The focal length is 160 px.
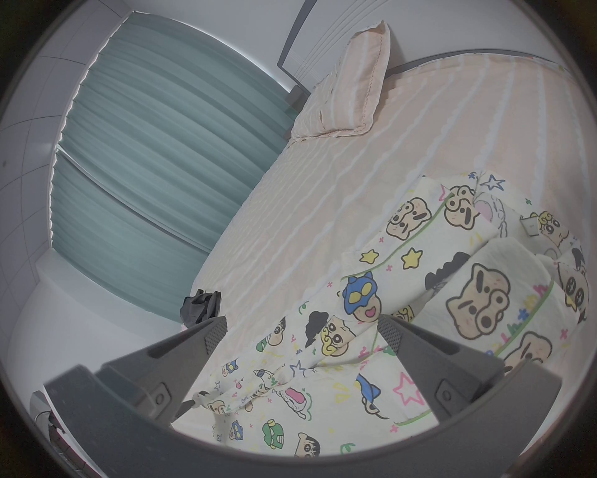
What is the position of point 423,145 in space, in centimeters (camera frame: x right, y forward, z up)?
(19.8, 19.3, 14.8)

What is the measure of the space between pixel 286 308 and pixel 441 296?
22.2 centimetres

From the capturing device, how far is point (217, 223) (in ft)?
4.97

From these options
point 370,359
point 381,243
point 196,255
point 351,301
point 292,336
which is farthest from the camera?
point 196,255

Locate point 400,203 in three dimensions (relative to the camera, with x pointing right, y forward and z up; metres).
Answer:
(0.130, 0.181, 0.045)

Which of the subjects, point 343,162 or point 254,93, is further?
point 254,93

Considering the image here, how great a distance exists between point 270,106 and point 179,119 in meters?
0.80

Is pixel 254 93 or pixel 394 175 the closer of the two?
pixel 394 175

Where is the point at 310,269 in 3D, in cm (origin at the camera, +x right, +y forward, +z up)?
(2.0, 26.2, -5.0)

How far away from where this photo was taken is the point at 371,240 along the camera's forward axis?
20.0 centimetres

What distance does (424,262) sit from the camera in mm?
119

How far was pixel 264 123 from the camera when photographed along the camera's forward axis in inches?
48.13

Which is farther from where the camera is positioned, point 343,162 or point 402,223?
point 343,162

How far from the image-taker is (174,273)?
159.7cm

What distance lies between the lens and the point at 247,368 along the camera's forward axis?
24.2cm

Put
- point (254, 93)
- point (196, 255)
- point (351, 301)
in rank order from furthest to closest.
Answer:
1. point (196, 255)
2. point (254, 93)
3. point (351, 301)

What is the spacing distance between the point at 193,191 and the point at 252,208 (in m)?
0.91

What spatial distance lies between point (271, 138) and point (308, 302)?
4.915 ft

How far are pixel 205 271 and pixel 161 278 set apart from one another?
1033 millimetres

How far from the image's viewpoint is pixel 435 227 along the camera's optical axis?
0.411 ft

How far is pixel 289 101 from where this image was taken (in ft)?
3.76

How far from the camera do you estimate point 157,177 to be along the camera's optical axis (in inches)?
44.42

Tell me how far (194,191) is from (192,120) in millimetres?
638
